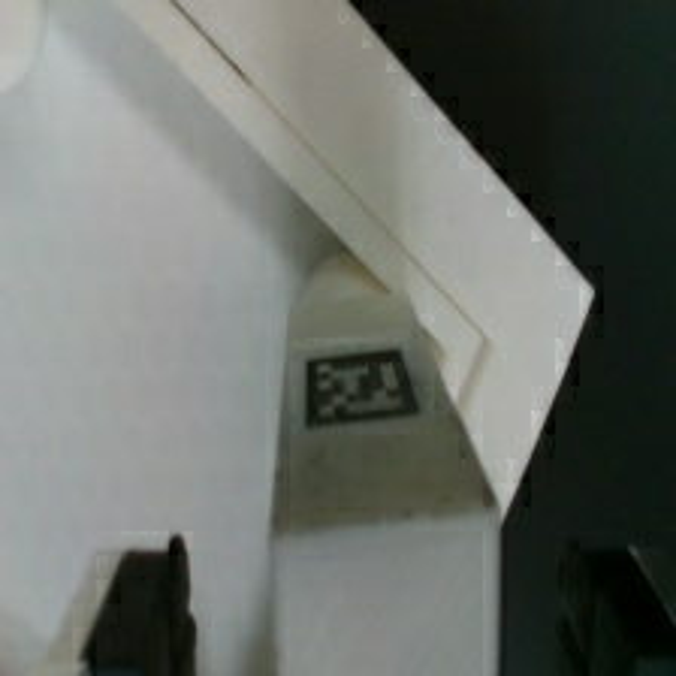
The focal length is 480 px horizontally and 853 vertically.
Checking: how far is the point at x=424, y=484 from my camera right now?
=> 6.7cm
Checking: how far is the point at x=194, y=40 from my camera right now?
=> 11.1cm
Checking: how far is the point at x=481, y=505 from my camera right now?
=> 6.4cm
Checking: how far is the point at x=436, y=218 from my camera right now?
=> 12.3cm
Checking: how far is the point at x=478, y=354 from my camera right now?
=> 13.2cm
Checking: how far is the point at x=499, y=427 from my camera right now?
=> 13.5cm
